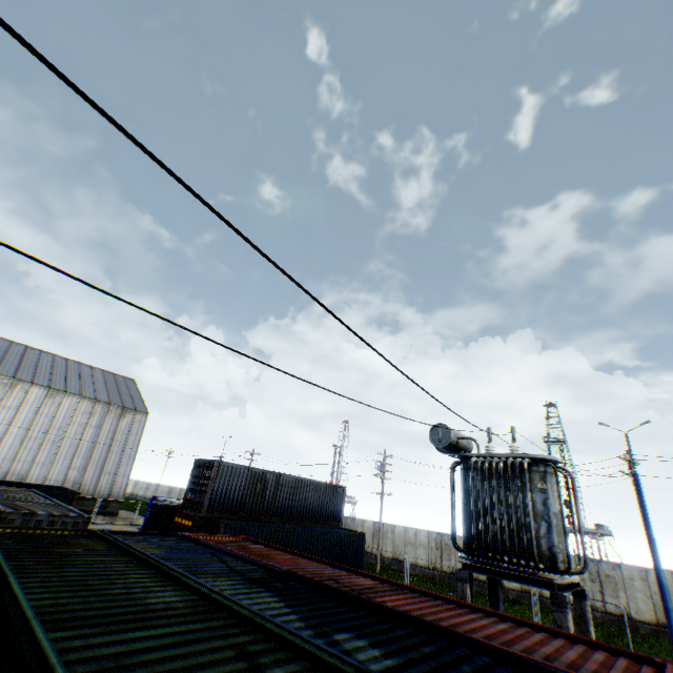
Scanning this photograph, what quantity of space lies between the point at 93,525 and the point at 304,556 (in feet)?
99.8

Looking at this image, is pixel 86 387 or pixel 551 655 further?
pixel 86 387

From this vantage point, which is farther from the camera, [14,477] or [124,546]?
[14,477]

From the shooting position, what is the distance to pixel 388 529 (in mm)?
32875

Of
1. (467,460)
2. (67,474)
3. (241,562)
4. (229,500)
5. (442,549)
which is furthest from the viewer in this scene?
(67,474)

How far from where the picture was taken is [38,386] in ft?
111

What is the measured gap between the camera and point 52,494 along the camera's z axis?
22.0 metres

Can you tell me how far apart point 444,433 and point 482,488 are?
1.89 meters

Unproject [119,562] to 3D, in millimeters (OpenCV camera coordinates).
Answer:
(-4530, 4705, 7020)

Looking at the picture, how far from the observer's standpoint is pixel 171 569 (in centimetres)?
674

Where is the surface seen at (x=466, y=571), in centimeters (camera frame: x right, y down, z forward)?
(336, 608, 870)

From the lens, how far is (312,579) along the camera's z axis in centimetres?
752

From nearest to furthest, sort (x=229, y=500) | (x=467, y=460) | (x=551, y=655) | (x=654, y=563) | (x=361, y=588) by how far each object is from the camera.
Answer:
(x=551, y=655), (x=361, y=588), (x=467, y=460), (x=654, y=563), (x=229, y=500)

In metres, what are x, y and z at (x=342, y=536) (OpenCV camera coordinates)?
(0.40, 13.71, 23.03)

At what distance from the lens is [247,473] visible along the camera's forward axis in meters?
21.5

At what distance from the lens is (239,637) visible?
14.0 ft

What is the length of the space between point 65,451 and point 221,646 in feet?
131

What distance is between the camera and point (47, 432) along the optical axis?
32938 mm

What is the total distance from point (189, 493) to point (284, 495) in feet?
20.2

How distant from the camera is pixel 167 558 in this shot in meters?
8.02

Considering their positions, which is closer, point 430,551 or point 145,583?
point 145,583

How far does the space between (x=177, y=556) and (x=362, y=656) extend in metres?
6.03

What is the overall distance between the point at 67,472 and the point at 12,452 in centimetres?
482
